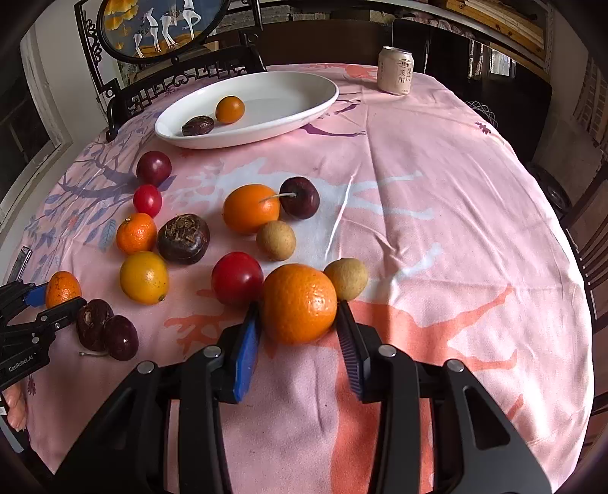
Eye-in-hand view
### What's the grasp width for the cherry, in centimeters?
Approximately 2.7 cm.

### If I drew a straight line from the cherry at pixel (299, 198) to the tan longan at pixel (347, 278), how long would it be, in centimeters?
Somewhere around 6.6 cm.

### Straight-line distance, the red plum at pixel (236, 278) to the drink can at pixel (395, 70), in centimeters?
It comes to 41.7 cm.

